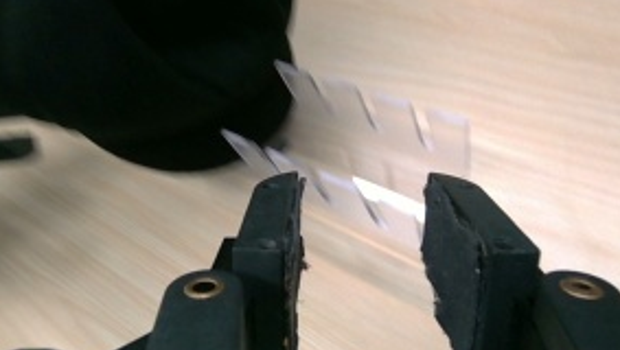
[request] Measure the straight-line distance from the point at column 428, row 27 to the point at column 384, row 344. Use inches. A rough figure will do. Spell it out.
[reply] eleven inches
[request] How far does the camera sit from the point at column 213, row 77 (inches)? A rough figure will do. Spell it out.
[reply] eleven inches
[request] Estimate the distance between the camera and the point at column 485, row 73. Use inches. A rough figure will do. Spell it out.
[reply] fifteen inches
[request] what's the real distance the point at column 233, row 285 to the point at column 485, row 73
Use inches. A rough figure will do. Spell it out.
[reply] fourteen inches
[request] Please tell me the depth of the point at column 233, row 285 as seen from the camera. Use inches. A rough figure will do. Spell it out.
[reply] three inches
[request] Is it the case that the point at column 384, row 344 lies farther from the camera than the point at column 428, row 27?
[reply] no
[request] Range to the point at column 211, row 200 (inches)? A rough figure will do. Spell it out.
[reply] fifteen inches
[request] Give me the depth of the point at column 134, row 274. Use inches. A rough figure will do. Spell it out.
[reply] fifteen inches
